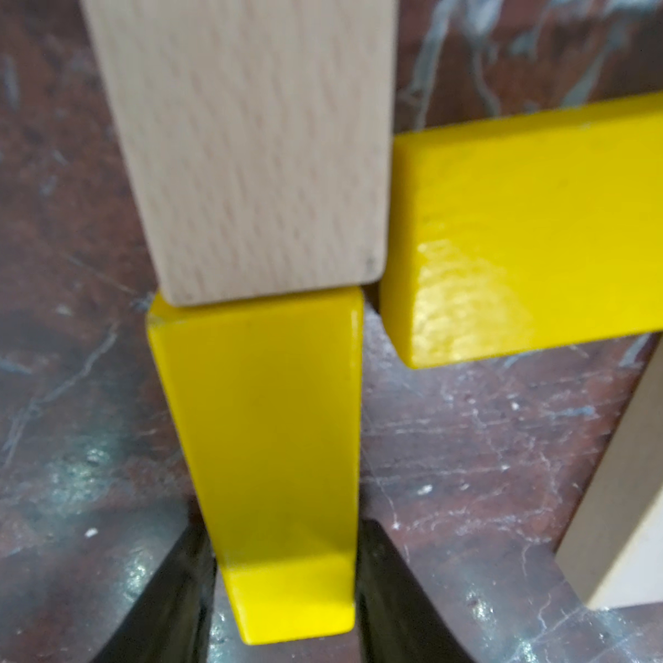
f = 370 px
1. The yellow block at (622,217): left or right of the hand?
Right.
